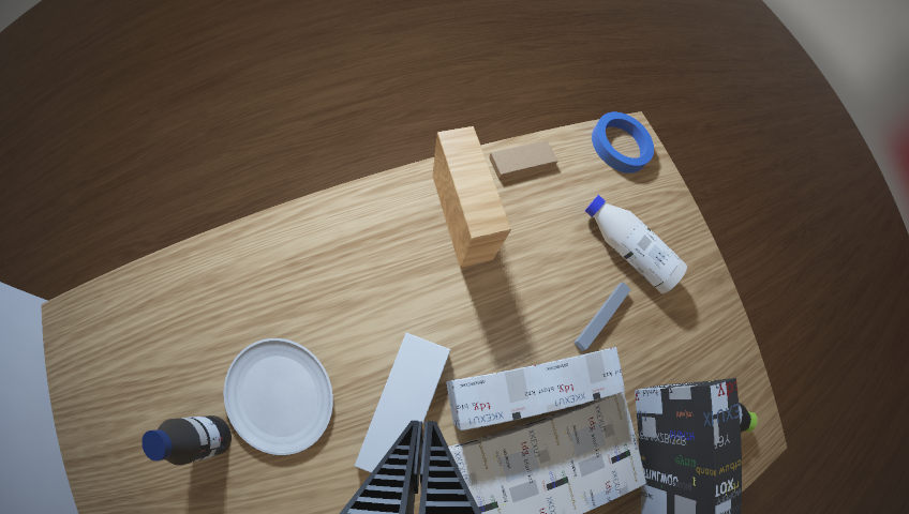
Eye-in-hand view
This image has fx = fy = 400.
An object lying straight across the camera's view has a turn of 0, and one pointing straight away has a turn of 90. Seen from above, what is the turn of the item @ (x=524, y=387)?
9°.

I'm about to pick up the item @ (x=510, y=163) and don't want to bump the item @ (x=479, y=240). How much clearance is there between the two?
4.3 cm.

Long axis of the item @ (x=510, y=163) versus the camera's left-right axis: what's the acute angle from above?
20°.

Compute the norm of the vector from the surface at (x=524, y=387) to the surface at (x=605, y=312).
16.9 cm.

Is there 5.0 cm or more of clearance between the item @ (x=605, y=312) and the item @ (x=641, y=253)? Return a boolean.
False

